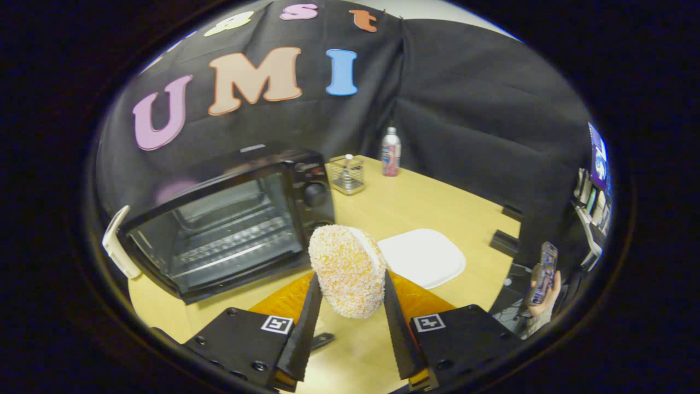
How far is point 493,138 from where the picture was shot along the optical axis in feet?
1.97

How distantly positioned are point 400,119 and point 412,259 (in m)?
0.95

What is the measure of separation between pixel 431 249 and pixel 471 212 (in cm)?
22.0

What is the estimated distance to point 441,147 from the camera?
2.740ft

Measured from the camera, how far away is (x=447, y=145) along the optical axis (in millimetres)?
805

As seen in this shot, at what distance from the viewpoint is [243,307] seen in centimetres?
19.2

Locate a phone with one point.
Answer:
(544, 273)

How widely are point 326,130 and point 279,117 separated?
0.22 m

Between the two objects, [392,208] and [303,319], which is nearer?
[303,319]

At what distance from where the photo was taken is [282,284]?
0.25 meters

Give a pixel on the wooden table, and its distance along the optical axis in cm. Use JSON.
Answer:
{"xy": [415, 202], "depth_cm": 47.4}

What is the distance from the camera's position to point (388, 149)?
1.892 feet

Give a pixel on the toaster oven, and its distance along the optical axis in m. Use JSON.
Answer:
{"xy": [229, 219], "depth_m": 0.309}

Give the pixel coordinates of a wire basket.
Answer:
[347,175]

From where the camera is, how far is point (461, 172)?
0.81 metres

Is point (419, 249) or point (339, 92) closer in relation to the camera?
point (419, 249)

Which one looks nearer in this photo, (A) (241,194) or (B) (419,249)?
(B) (419,249)

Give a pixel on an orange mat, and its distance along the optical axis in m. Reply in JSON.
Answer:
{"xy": [284, 301], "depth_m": 0.086}

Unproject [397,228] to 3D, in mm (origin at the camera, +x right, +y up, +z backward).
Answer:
(99, -62, -389)

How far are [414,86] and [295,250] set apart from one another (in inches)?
41.44

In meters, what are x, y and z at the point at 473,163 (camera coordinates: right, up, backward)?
(0.615, 0.236, -0.742)

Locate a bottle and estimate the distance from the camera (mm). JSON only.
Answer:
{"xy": [390, 152], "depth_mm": 580}

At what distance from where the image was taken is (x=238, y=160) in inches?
8.09
